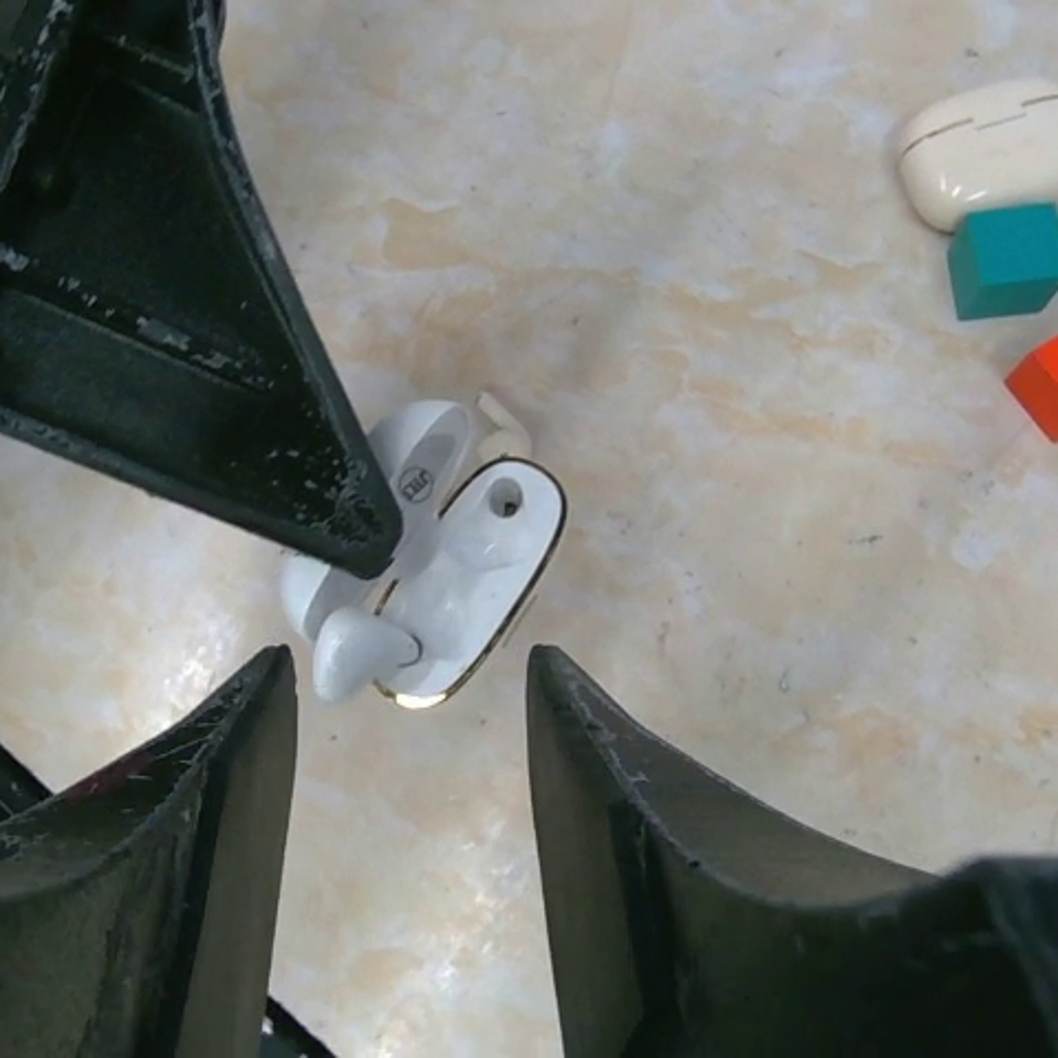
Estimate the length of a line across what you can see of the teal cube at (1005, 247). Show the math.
True size ≈ 3.2 cm
Opposite edges: (1000, 210), (1015, 313)
Size in pixels = √((1015 - 1000)² + (313 - 210)²) = 104 px
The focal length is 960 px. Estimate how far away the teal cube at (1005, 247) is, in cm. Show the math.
Distance = focal length · true size / size in pixels = 960 · 3.2 / 104 = 29.5 cm
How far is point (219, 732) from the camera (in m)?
0.103
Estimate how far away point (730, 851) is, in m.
0.074
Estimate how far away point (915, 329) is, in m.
0.311
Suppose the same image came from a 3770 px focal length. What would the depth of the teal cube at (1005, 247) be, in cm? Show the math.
Distance = focal length · true size / size in pixels = 3770 · 3.2 / 104 = 116.0 cm
